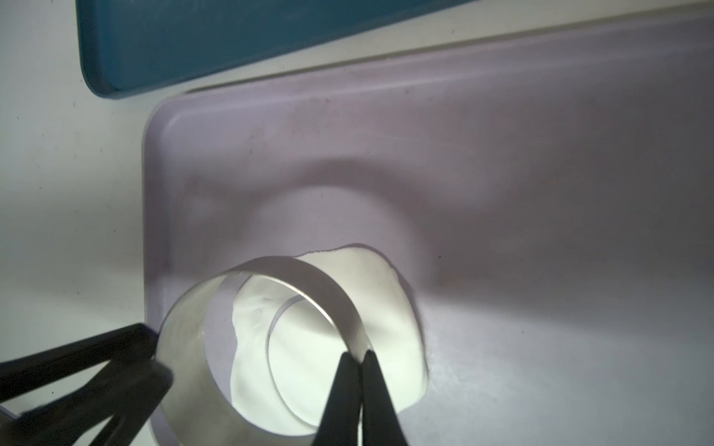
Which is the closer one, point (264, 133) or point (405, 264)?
point (405, 264)

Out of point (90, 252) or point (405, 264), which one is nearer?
point (405, 264)

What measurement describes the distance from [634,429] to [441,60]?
0.611 feet

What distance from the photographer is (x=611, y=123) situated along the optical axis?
0.11 meters

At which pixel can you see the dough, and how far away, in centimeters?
[397, 309], 14.4 centimeters

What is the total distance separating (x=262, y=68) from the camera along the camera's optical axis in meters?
0.17

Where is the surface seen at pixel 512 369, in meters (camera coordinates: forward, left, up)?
(0.128, -0.079, -0.072)

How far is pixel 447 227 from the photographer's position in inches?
5.33

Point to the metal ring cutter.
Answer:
[309, 286]

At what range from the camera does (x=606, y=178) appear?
0.369 ft

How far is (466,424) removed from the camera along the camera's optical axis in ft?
0.45

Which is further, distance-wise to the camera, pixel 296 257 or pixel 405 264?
pixel 296 257

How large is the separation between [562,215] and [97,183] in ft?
1.21

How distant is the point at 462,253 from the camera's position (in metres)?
0.13

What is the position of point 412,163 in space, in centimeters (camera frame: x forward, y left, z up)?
(13.9, -3.0, 2.9)

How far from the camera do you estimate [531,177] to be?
12.2 centimetres

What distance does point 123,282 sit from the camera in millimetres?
232

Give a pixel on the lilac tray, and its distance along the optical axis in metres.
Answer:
[502,154], 0.125 metres

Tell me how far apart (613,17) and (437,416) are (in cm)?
20.1

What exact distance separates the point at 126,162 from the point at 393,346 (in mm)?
267
